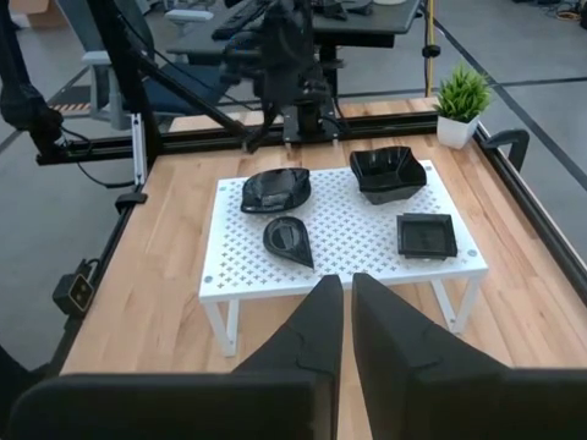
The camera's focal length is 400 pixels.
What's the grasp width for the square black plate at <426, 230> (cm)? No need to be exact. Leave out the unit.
6

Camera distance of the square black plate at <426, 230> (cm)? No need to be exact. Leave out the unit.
46

